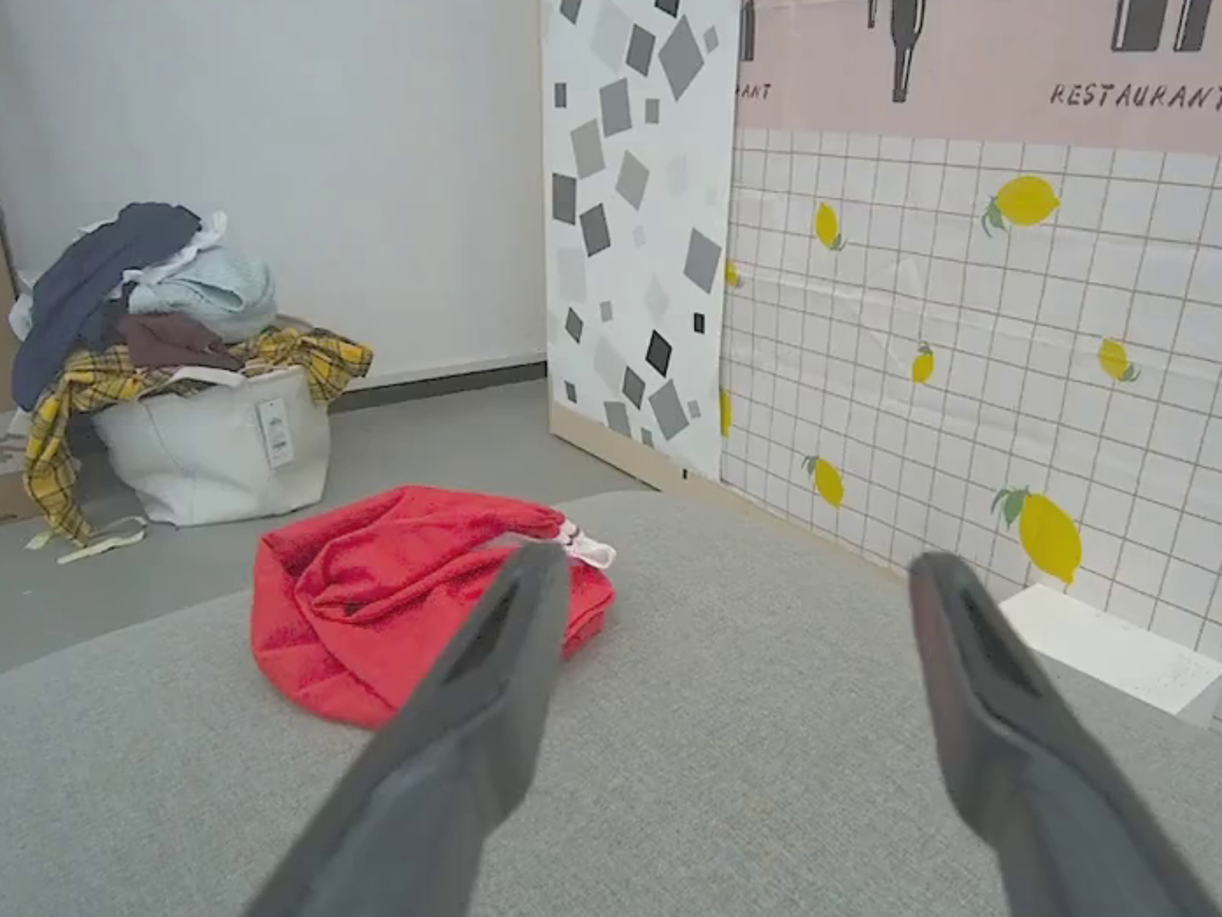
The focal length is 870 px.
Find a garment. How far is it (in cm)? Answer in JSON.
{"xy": [71, 309], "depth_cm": 127.2}
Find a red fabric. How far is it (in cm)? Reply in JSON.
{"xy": [376, 572], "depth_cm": 43.6}
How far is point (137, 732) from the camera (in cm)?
40.0
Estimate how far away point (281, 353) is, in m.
1.46
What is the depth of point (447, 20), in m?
1.80
